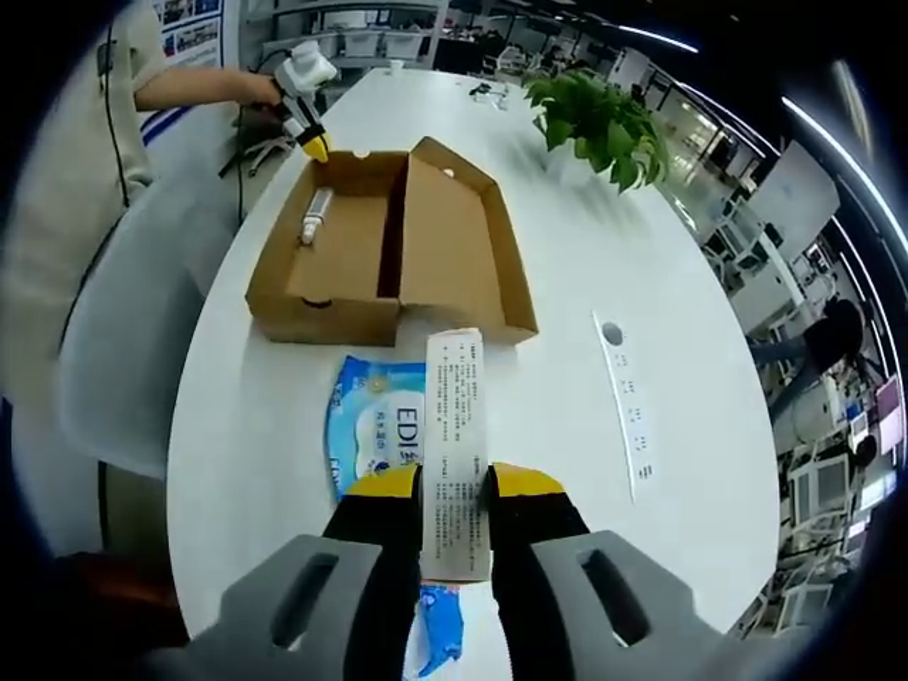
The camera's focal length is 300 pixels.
What's the grasp width for the printed paper strip in cm?
2.6
